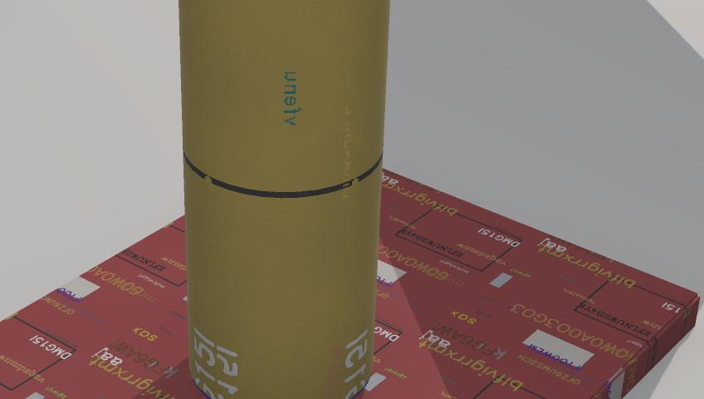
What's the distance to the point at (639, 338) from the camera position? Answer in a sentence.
Relative to the camera, the point at (639, 338) sits at a depth of 45.9 centimeters.
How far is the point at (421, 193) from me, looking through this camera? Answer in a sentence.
The camera sees the point at (421, 193) at a depth of 53.1 centimeters.
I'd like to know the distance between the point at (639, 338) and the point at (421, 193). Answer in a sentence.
In the real scene, the point at (639, 338) and the point at (421, 193) are separated by 10.5 centimeters, point to point.
